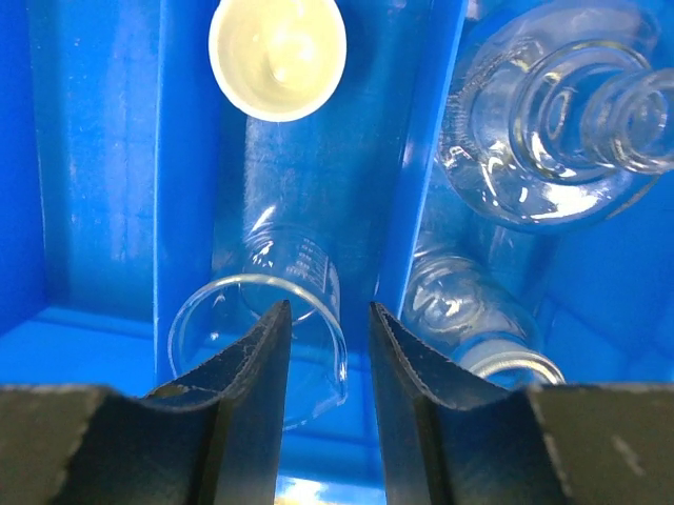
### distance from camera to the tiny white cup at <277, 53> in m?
0.160

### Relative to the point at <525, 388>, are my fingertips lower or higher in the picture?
higher

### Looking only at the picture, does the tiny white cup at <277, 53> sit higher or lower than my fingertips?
higher

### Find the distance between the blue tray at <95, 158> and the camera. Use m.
0.184

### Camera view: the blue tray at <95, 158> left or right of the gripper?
left

